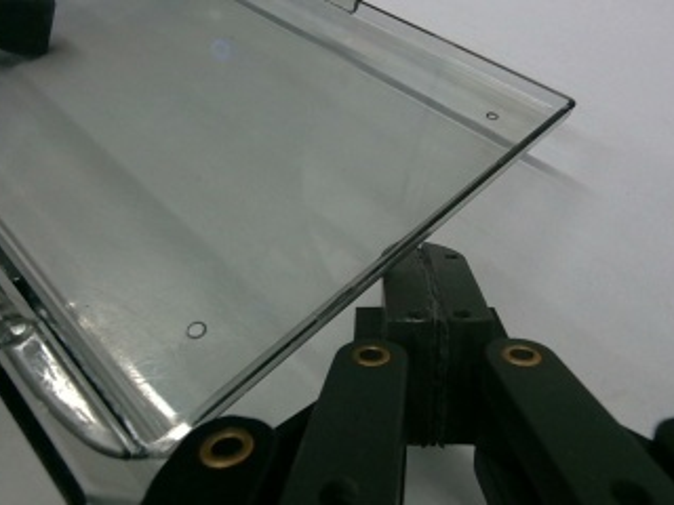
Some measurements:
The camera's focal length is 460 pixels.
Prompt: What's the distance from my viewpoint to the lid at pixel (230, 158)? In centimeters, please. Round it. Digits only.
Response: 15

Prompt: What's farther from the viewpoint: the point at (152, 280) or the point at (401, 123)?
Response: point at (401, 123)

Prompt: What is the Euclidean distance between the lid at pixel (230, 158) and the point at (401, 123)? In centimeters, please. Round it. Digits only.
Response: 6

